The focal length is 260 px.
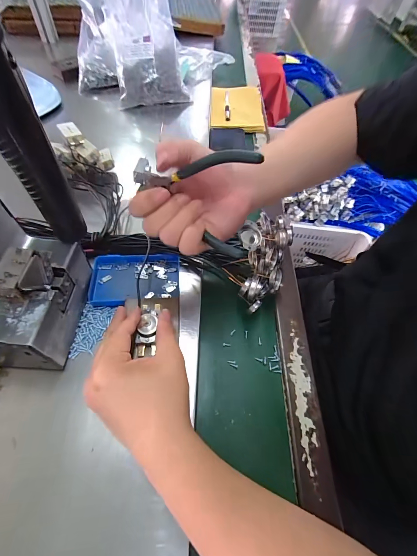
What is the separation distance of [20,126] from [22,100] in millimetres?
17

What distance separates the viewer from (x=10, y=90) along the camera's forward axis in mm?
158

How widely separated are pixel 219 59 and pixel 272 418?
943mm

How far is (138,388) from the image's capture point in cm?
21.7

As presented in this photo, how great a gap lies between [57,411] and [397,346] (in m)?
0.367

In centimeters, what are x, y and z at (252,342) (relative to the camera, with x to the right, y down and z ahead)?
(5.6, 8.1, 34.2)

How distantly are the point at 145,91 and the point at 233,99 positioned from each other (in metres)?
0.237

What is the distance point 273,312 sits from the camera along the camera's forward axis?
0.361 metres

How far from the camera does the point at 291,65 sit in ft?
6.636

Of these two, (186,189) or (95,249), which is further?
(95,249)

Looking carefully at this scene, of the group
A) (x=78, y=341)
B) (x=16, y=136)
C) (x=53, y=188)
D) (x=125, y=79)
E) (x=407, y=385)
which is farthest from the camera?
(x=125, y=79)

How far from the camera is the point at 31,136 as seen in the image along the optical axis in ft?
0.604

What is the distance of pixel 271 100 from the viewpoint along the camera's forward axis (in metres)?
1.621

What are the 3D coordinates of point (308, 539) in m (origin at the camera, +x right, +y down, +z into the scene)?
(0.078, 0.206, 0.219)

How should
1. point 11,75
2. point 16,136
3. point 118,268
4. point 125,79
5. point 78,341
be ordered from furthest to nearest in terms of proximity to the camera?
point 125,79
point 118,268
point 78,341
point 16,136
point 11,75

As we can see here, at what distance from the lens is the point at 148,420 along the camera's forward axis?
21.4 centimetres

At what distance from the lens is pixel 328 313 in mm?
376

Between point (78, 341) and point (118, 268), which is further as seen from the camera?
point (118, 268)

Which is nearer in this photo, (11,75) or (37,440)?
(11,75)

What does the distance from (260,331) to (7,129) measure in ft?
1.057

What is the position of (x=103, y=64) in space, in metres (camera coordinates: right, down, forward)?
(-0.271, -0.547, 0.640)

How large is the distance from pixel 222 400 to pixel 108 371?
0.144 metres

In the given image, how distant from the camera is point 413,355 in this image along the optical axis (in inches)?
9.98
